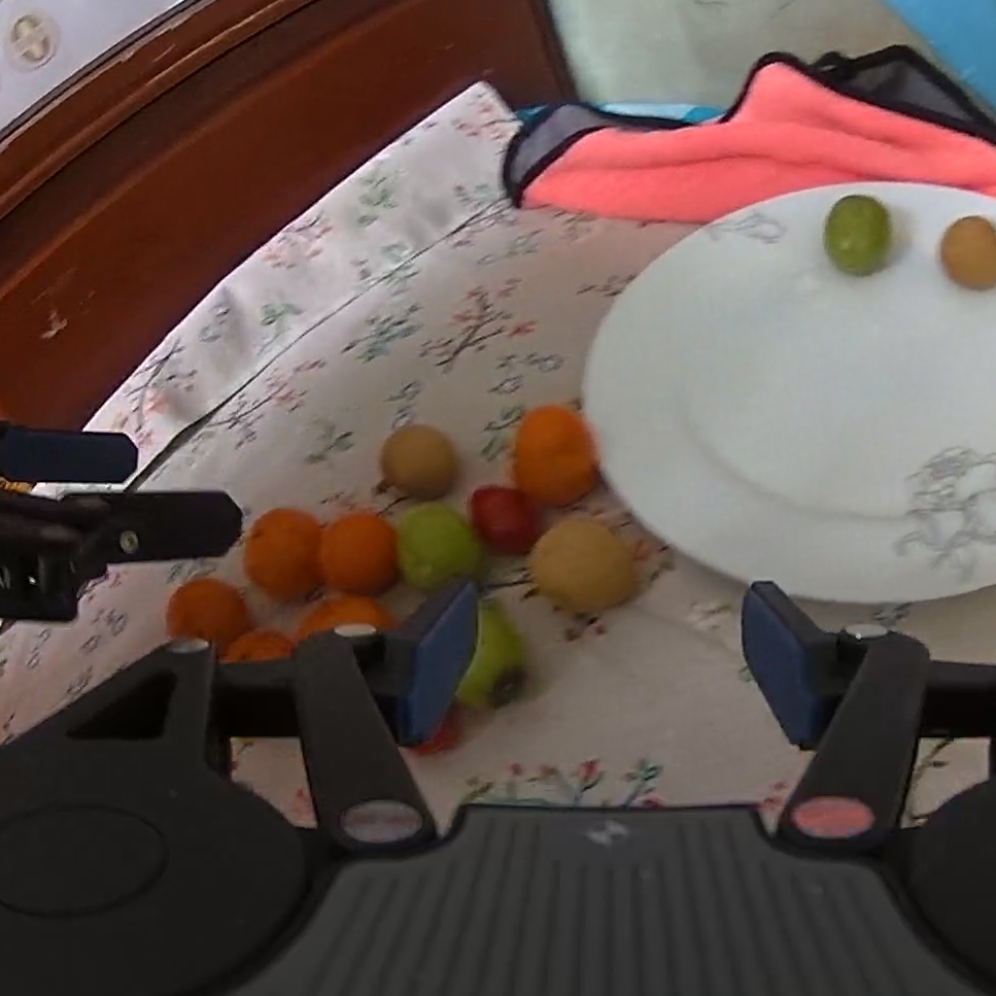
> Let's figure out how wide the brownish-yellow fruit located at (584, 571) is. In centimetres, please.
I'd estimate 3.0 centimetres.
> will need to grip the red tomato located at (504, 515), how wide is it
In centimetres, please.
Around 2.2 centimetres across.
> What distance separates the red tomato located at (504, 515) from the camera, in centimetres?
Estimated at 24.2 centimetres.
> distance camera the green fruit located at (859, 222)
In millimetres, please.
Estimated at 278 millimetres.
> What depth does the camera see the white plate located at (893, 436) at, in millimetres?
Looks like 235 millimetres.
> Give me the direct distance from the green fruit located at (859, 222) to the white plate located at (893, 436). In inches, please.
Roughly 3.6 inches in a straight line.
